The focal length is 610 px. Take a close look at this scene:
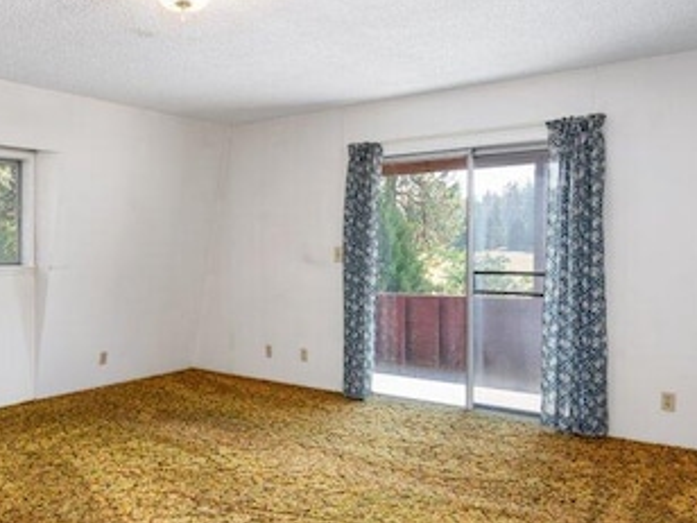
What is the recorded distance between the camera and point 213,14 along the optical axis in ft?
10.5

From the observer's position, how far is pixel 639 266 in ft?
14.3

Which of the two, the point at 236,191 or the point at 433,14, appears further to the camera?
the point at 236,191

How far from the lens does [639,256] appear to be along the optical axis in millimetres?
4357

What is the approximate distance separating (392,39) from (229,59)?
108cm

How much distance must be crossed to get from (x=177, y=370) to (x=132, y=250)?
4.48 ft

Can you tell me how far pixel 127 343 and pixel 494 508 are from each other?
3.70 meters

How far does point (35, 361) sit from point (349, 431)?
2656 mm

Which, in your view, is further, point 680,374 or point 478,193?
point 478,193

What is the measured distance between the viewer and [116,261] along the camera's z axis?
17.6 feet

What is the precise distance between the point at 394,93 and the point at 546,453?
9.49 feet

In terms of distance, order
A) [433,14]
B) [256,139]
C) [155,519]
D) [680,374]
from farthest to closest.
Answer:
[256,139] → [680,374] → [433,14] → [155,519]

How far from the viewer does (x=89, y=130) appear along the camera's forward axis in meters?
4.97

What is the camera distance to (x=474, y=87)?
489 centimetres

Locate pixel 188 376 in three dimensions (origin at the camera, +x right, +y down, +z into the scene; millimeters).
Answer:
(-1588, 1121, 5832)

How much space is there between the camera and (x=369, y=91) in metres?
4.96

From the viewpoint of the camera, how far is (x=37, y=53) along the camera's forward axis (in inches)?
147

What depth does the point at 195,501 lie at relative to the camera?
3033mm

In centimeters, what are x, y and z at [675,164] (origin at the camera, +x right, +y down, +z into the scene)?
(206, -63, 426)

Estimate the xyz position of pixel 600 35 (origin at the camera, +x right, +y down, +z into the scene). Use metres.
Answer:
(1.43, -1.32, 3.78)

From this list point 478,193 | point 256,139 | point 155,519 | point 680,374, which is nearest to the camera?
point 155,519

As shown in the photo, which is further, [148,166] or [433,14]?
[148,166]

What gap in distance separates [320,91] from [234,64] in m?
0.98
